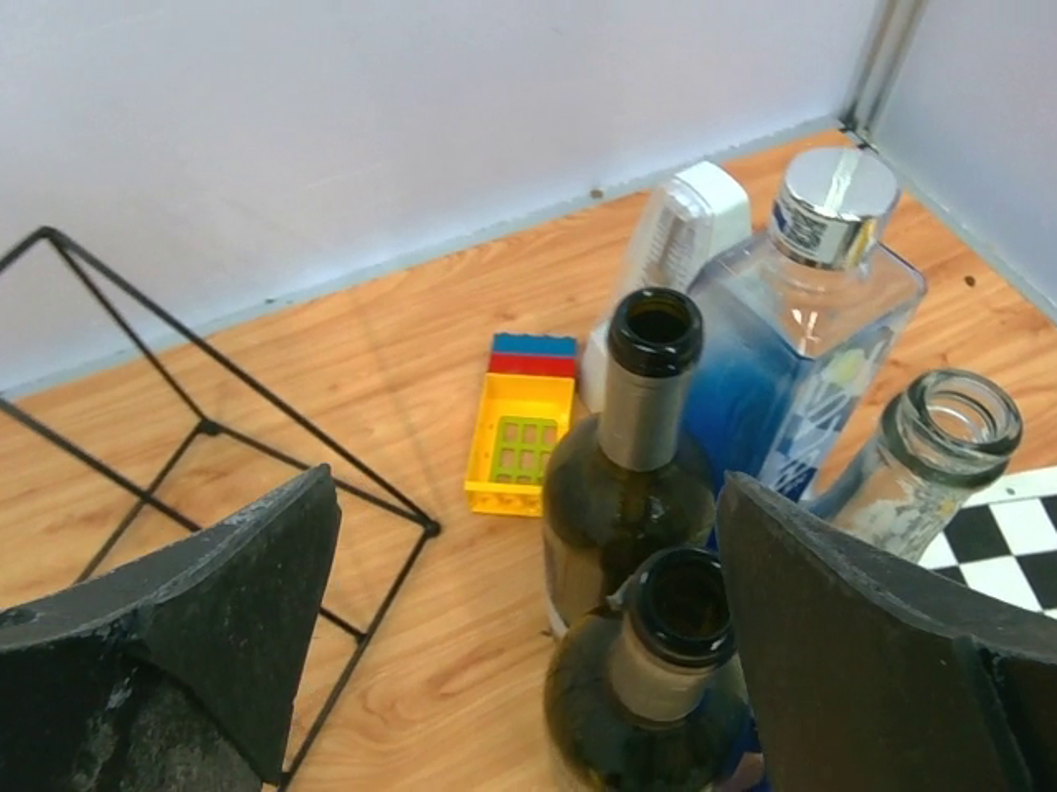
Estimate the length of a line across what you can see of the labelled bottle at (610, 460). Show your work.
Actual span ≈ 6.1 cm
Edge pixels: (548, 465), (701, 455)
Span in pixels = √((701 − 548)² + (465 − 455)²) = 153 px
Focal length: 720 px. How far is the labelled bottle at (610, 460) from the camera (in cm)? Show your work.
Depth = focal length × actual span / span in pixels = 720 × 6.1 / 153 = 28.7 cm
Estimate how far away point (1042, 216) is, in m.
0.621
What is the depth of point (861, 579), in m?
0.090
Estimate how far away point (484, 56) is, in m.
0.539
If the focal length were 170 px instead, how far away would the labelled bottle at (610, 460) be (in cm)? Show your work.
Depth = focal length × actual span / span in pixels = 170 × 6.1 / 153 = 6.8 cm
